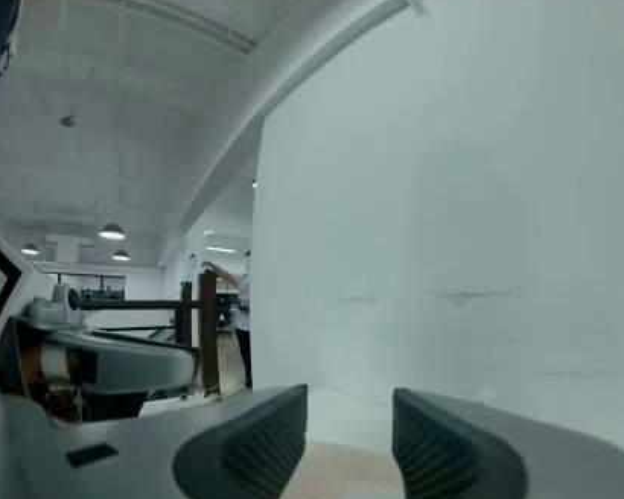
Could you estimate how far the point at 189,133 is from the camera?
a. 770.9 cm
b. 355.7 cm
b.
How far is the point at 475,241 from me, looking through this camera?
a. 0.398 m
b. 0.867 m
a.
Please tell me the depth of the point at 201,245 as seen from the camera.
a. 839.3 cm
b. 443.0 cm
b.
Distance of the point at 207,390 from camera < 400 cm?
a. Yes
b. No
a.
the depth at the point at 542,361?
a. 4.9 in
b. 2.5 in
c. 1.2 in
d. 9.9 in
d.
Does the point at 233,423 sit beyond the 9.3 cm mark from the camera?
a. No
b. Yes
a.
